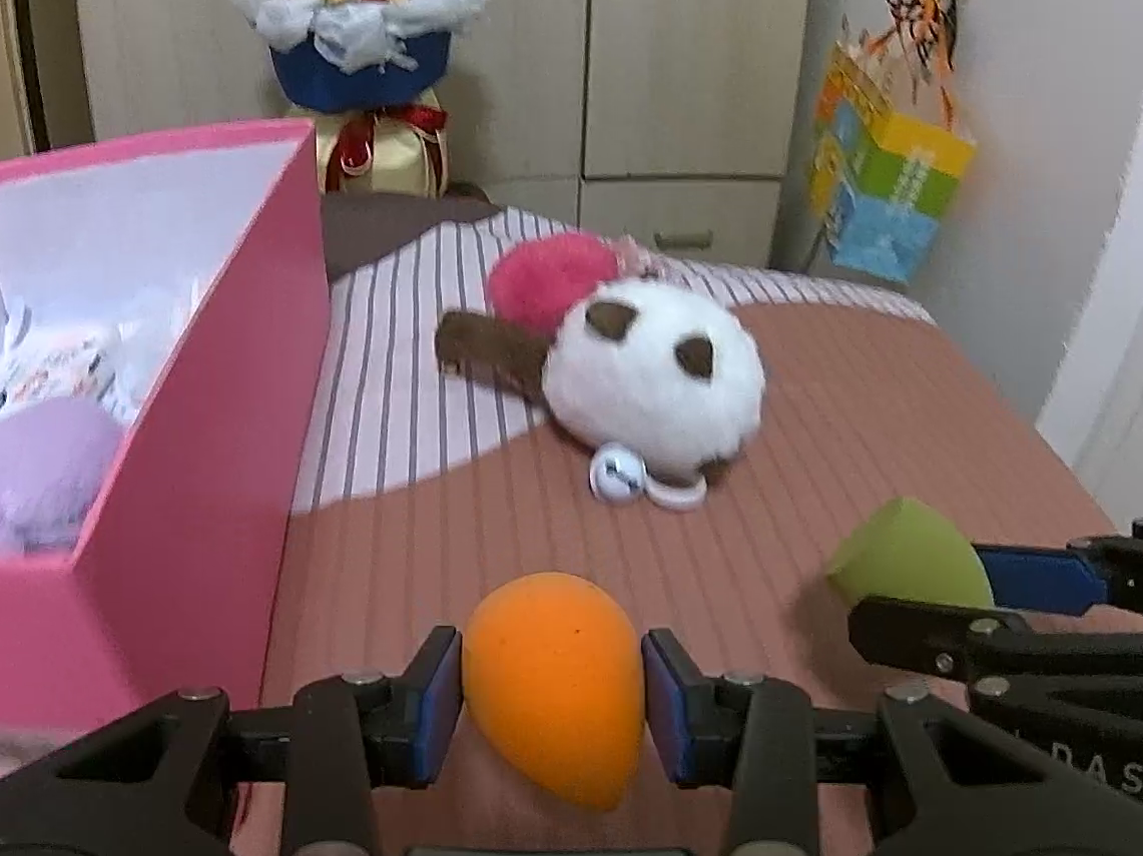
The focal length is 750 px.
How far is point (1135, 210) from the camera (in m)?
0.484
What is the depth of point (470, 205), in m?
0.555
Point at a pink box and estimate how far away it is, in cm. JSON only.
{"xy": [16, 655], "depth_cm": 11.2}
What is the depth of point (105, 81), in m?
0.789
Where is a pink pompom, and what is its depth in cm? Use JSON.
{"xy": [545, 275], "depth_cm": 31.2}
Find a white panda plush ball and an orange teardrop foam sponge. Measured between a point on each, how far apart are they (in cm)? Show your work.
White panda plush ball: at (656, 369), depth ≈ 26.0 cm
Orange teardrop foam sponge: at (550, 650), depth ≈ 13.7 cm
Offset across the image ≈ 7.9 cm
Depth offset = 26.0 - 13.7 = 12.3 cm
Total distance = √(offset across the image² + depth offset²) = √(7.9² + 12.3²) = 14.6 cm
